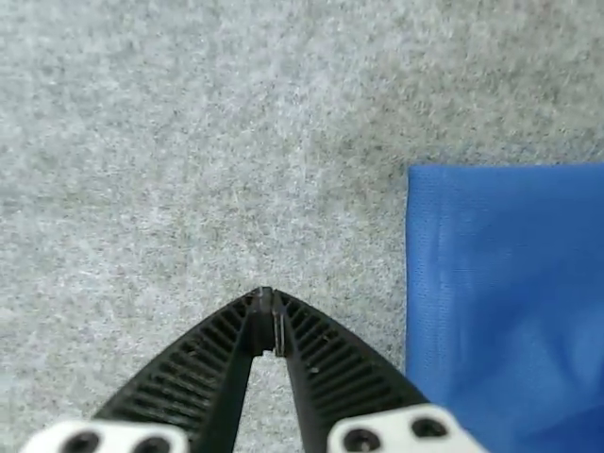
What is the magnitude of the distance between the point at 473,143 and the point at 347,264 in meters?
0.065

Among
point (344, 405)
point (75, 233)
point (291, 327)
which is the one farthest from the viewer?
point (75, 233)

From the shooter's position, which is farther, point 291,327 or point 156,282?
point 156,282

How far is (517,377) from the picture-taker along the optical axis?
0.169 meters

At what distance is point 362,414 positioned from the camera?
0.261 ft

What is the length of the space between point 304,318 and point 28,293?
0.128 metres

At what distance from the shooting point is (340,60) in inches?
5.96

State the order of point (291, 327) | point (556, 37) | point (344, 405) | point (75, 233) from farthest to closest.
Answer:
point (75, 233) > point (556, 37) > point (291, 327) > point (344, 405)

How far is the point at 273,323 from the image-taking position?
11.7 cm

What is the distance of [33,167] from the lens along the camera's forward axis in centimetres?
16.3

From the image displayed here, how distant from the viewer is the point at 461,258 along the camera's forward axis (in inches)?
6.37

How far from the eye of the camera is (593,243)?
6.26 inches

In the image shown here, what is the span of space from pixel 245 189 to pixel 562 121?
0.118m

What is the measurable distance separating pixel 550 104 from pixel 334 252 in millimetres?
94

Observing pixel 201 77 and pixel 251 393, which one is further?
pixel 251 393

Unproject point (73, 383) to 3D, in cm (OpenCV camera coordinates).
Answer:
(-9.5, 7.0, 18.9)

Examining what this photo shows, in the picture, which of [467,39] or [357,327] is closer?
[467,39]

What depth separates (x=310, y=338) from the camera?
104mm

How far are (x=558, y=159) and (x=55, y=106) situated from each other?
0.607ft

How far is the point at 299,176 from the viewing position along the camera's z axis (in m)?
0.162

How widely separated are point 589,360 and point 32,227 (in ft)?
0.731

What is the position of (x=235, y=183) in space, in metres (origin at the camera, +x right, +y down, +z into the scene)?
(-0.021, -0.015, 0.163)

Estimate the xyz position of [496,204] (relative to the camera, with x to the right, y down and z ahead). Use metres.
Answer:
(0.075, -0.007, 0.157)
